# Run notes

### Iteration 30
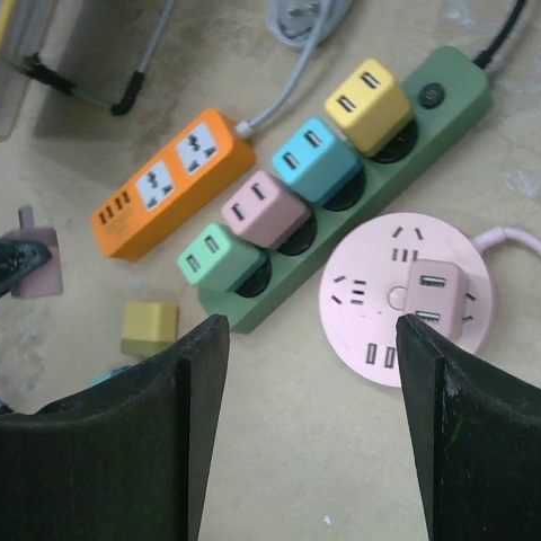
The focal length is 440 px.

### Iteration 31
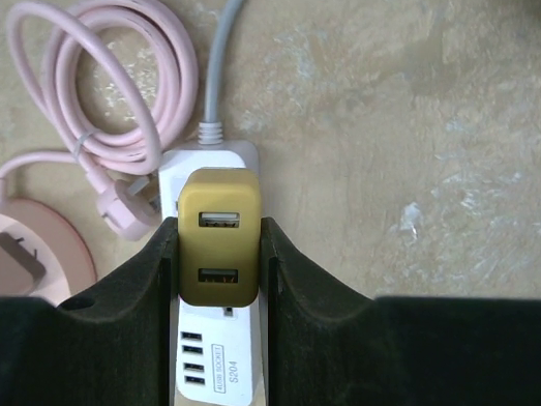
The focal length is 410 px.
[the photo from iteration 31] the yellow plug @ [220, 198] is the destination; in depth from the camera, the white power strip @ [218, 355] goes closer
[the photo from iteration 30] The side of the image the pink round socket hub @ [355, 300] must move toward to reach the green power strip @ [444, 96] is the right.
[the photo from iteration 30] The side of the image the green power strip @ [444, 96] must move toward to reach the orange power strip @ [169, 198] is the left.
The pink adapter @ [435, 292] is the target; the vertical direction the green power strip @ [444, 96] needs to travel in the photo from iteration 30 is down.
